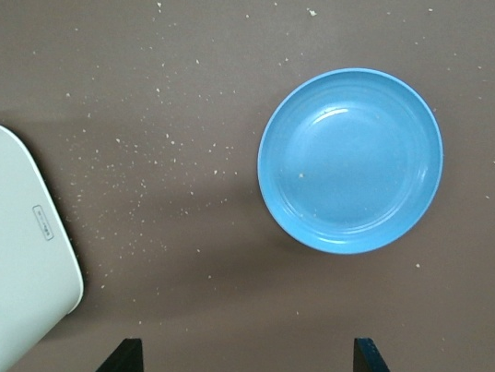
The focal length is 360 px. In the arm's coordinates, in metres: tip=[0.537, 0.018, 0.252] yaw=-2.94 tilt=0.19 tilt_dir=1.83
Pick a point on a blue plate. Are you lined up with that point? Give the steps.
Blue plate: pixel (349, 164)
Going straight down, the gripper lands at: (260, 202)
Error right in the picture ≈ 0.100 m
Error up in the picture ≈ 0.042 m
Picture right, in the arm's axes = (cos(yaw), sin(yaw)) = (cos(-2.94), sin(-2.94)) = (-0.980, -0.200)
Picture up, in the arm's axes = (-sin(yaw), cos(yaw)) = (0.200, -0.980)
Move = error right × picture right + error up × picture up = 0.100 × (-0.980, -0.200) + 0.042 × (0.200, -0.980) = (-0.090, -0.061) m
Goal = tip + move = (0.537, 0.018) + (-0.090, -0.061) = (0.447, -0.043) m
Distance to move = √((-0.090)² + (-0.061)²) = 0.109 m
Lined up (within 0.02 m)? 0.109 ≥ 0.02, so no
